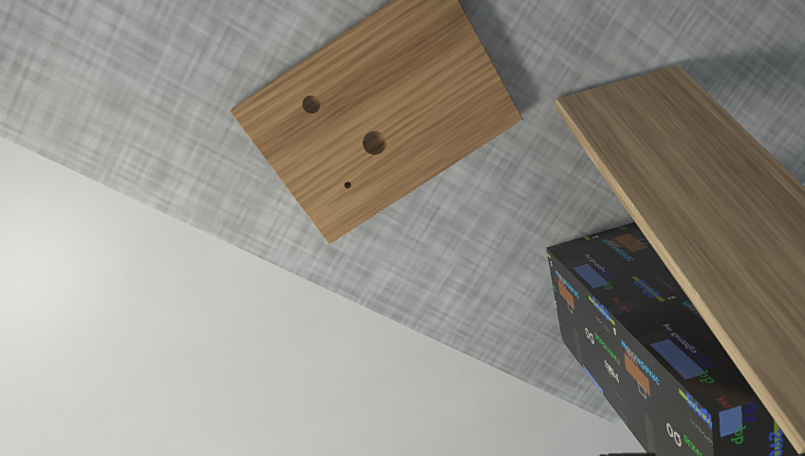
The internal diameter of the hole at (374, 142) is 14 millimetres.
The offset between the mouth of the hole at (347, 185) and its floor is 6 millimetres.
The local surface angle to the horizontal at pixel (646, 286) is 90°.
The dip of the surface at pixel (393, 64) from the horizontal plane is 0°.
